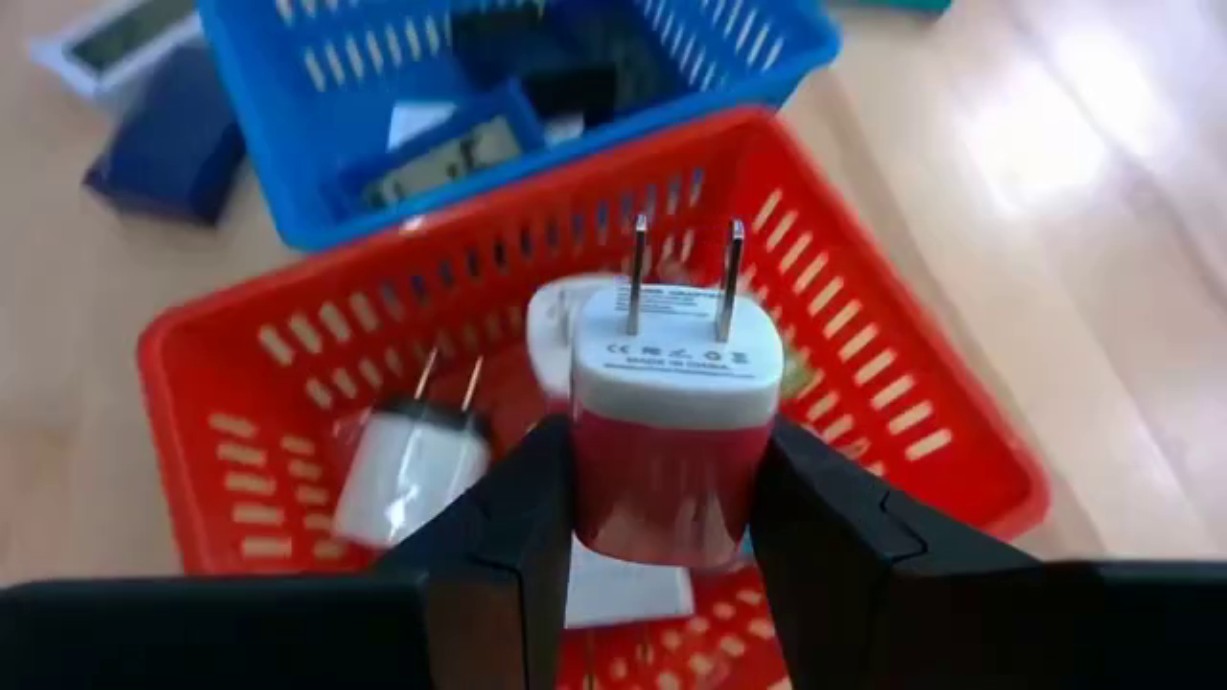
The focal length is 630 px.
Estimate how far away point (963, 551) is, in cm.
6.1
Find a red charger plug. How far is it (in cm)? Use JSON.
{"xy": [679, 347], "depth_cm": 8.3}
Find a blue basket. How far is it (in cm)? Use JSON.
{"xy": [742, 46], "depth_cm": 19.7}
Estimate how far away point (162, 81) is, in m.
0.204
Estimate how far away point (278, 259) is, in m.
0.199
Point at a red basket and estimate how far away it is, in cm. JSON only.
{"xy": [530, 232], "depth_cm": 15.4}
